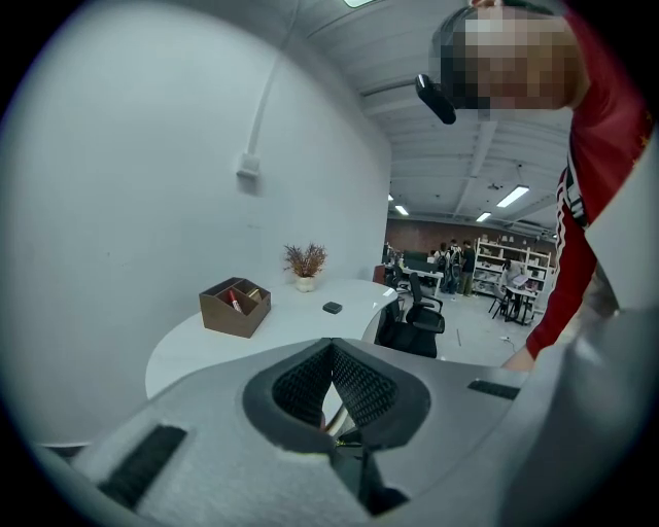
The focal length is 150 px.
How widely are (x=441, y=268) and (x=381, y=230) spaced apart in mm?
3362

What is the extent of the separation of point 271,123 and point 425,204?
5061 mm

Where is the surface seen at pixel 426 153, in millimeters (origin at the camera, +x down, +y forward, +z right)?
(-1800, 1994, 1623)

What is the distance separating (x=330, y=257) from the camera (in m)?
1.21

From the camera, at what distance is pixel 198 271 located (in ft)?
1.67

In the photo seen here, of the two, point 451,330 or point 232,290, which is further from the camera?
point 451,330

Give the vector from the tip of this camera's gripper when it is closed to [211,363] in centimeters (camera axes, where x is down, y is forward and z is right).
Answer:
(19.4, 17.2, -29.2)

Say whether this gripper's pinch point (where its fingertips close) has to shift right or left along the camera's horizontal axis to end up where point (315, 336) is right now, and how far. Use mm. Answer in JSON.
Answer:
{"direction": "left", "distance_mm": 49}

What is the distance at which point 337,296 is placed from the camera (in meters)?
0.80

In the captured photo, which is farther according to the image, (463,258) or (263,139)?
(463,258)

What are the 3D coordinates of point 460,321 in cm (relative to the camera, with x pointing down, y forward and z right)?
(120.5, 246.3, 267.9)

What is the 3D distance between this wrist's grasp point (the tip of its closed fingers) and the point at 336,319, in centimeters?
49.4

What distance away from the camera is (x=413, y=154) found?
2.14 metres

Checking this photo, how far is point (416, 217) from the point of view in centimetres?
467.5

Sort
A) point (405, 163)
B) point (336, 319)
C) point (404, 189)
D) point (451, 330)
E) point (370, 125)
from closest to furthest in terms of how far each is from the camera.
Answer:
point (336, 319)
point (370, 125)
point (451, 330)
point (405, 163)
point (404, 189)

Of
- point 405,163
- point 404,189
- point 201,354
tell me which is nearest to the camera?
point 201,354

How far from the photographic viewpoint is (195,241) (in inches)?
19.05

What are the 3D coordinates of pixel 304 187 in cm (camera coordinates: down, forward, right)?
(-45.0, 87.3, -14.6)

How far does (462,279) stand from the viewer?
417.7 cm

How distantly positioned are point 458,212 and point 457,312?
3.22 metres

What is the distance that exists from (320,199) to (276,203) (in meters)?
0.36

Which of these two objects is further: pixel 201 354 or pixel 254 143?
pixel 254 143

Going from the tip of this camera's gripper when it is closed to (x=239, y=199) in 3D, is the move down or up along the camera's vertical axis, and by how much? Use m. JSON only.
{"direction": "up", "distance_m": 0.331}

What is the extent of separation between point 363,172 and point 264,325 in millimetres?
1583

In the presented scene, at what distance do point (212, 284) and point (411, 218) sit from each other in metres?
5.48

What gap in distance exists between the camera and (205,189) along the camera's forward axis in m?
0.47

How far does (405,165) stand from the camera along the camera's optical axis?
254.2 centimetres
